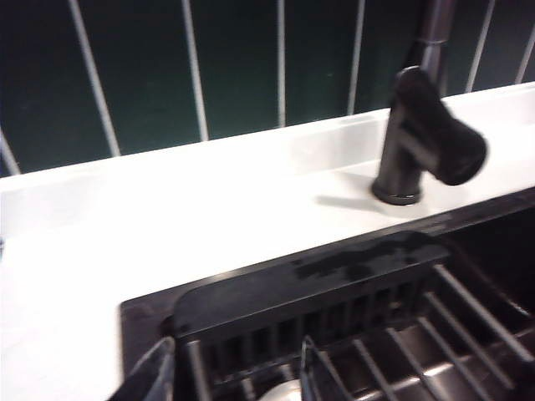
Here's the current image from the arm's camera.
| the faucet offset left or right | right: 4.6 inches |
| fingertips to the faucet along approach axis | 7.7 inches |
